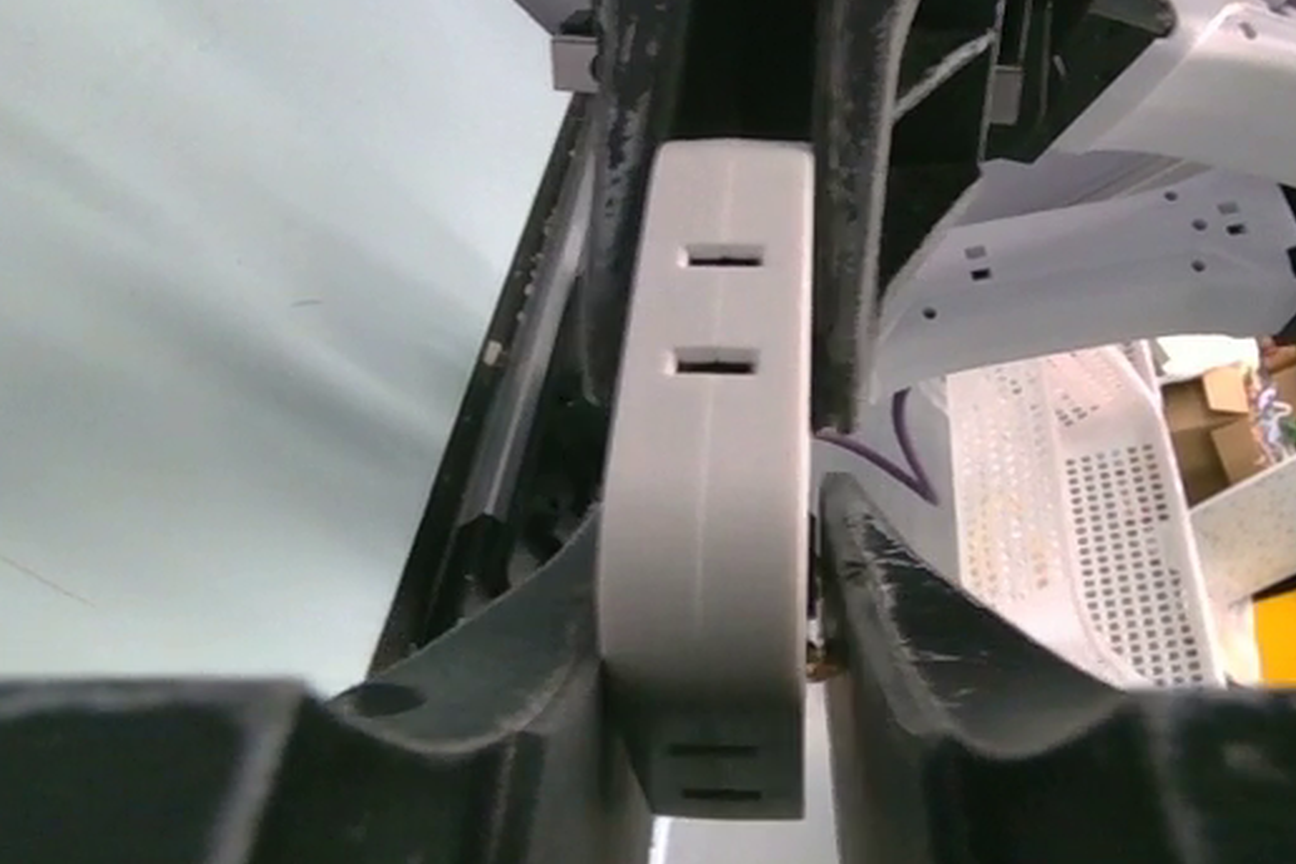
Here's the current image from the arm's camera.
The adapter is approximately 1.7 cm in width.
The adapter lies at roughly 9.8 cm from the camera.
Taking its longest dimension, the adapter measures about 6.6 cm.
